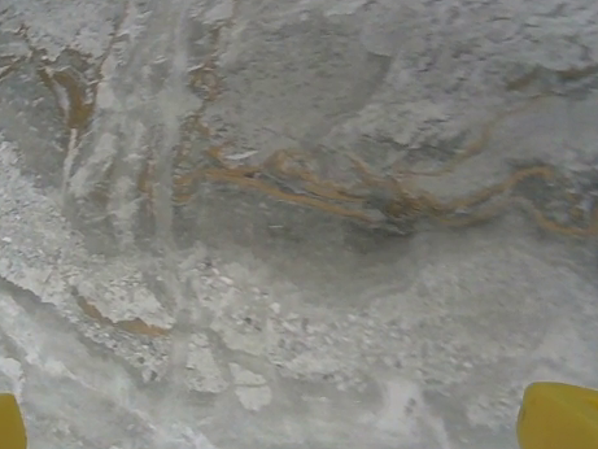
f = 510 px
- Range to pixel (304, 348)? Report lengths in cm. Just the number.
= 16.1
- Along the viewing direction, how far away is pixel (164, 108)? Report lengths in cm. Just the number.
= 16.9
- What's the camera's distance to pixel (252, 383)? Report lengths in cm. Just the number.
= 16.3
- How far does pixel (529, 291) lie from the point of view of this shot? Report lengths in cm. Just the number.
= 15.1
